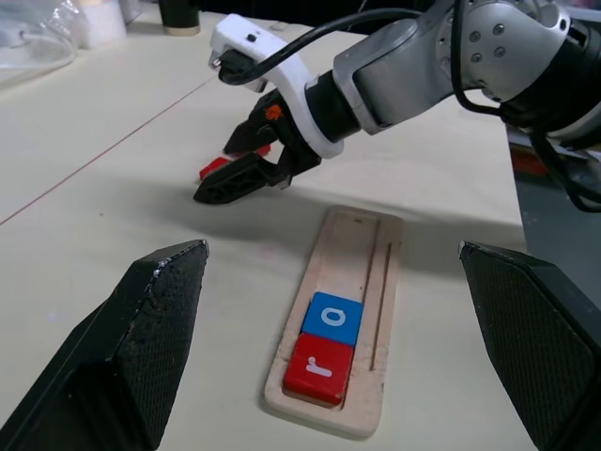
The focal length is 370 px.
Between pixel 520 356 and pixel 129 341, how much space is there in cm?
7.4

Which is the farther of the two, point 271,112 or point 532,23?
point 271,112

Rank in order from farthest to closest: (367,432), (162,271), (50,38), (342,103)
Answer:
(50,38)
(342,103)
(367,432)
(162,271)

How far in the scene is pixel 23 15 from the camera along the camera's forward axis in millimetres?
494

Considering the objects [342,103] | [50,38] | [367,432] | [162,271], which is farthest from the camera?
[50,38]

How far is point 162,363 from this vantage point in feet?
0.232

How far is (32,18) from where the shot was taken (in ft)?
1.647

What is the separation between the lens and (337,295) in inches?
9.82

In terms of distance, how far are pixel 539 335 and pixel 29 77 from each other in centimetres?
64.1

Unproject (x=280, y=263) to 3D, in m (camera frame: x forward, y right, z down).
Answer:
(0.276, -0.016, 0.027)

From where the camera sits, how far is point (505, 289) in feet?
0.264

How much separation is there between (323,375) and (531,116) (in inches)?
8.28

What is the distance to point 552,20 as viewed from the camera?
208mm

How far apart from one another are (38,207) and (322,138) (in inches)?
9.55

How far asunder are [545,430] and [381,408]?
142 millimetres

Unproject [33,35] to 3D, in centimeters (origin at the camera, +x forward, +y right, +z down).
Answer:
(48.9, -36.1, -25.7)

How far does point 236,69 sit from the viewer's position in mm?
249

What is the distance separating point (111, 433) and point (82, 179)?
333mm

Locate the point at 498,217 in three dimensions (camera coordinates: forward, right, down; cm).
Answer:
(33.9, 18.1, -0.8)

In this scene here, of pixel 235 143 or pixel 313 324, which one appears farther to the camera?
pixel 235 143

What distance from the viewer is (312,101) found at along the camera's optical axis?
0.845 feet

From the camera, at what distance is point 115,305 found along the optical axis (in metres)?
0.065

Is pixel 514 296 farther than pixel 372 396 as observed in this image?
No
